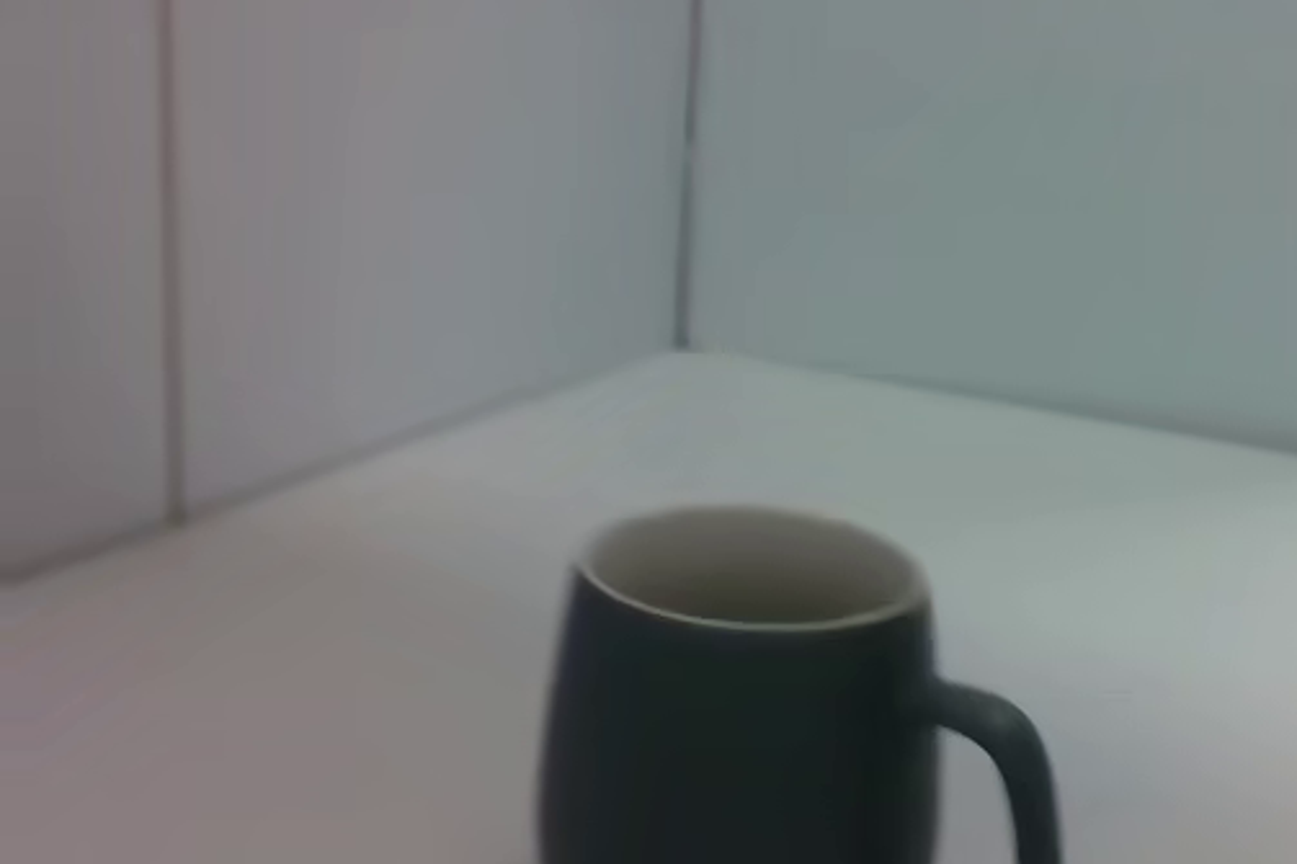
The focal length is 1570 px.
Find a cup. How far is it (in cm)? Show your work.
Position in the image: (754, 705)
Edge pixels: (550, 719), (1027, 719)
Span in the image = 1027 − 550 = 477 px
True span ≈ 10.3 cm
Distance = focal length × true span / span in the image = 1570 × 10.3 / 477 = 33.9 cm
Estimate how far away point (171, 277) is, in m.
0.574
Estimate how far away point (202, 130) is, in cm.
57.6
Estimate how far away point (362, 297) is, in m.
0.674
